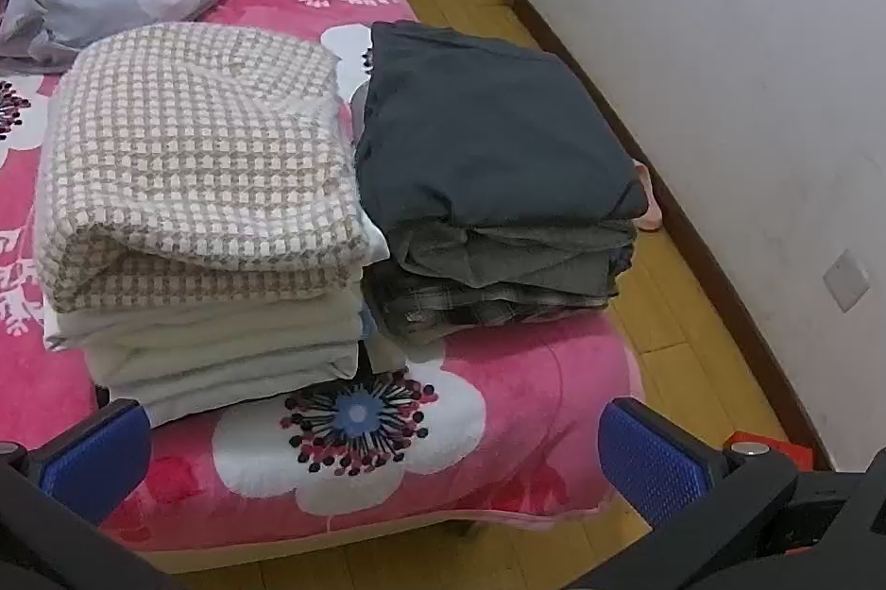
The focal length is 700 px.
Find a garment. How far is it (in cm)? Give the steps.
Location: (195, 172)
Endpoints: (38, 171), (349, 155)
Size in the image = sqrt((349 - 38)^2 + (171 - 155)^2) = 311 px
Real size: about 22.0 cm
Depth = focal length * real size / size in the image = 700 * 22.0 / 311 = 49.5 cm
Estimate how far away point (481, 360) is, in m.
0.636
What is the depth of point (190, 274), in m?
0.458
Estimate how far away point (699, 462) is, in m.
0.094
